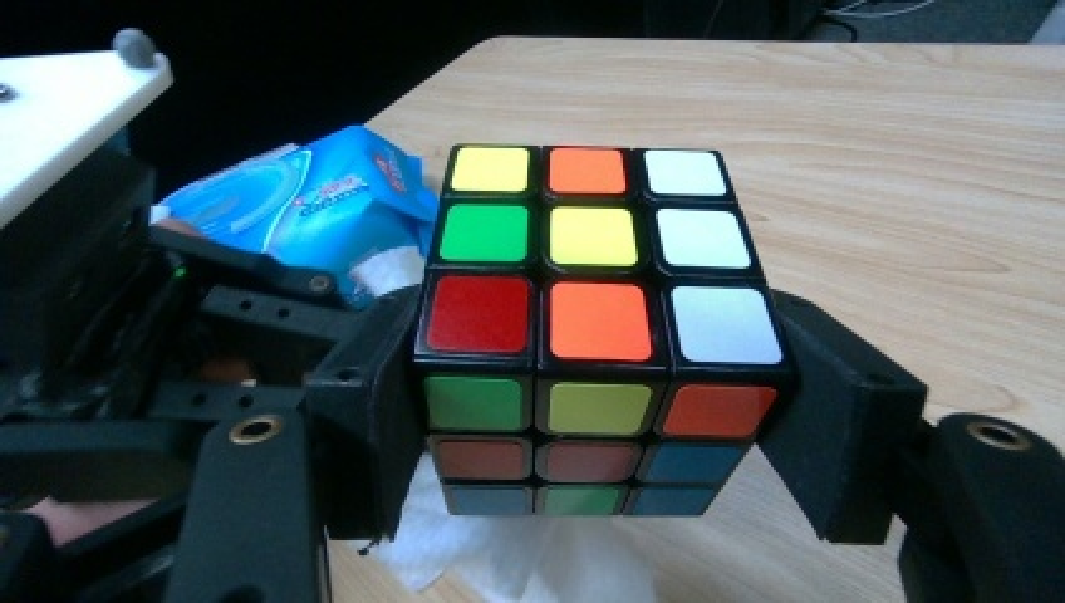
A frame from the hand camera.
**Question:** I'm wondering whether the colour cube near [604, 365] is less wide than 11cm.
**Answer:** Yes

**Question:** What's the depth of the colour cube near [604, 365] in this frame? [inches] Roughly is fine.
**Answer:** 3

